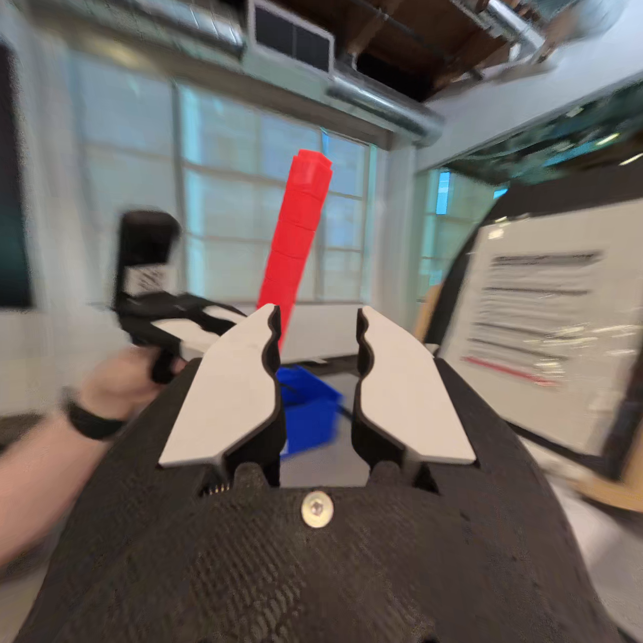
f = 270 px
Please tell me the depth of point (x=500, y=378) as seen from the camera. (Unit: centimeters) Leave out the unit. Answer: 37.1
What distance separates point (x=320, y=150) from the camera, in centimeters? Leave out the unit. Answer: 318.1
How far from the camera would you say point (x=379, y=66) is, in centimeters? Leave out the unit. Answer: 291.7
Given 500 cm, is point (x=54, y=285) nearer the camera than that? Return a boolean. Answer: true
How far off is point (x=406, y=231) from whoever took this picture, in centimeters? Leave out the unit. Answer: 335.2
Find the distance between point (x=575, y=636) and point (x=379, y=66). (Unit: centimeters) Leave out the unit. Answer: 405.8
